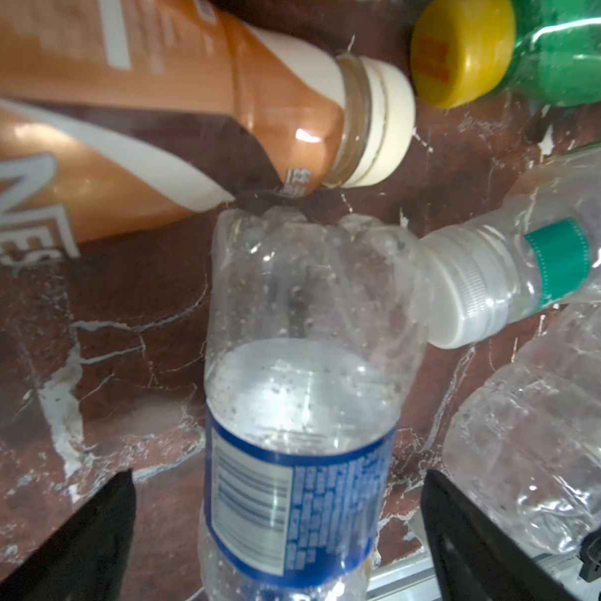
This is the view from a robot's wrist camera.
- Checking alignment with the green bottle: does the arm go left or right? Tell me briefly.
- Should be right.
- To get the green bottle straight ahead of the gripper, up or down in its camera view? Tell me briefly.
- Up, as the camera sees it.
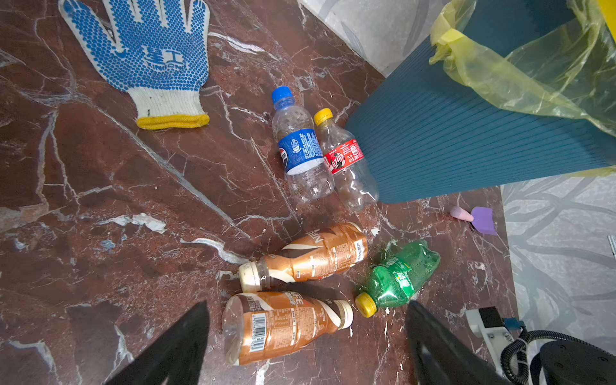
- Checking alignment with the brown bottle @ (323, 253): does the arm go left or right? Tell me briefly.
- Should be right.
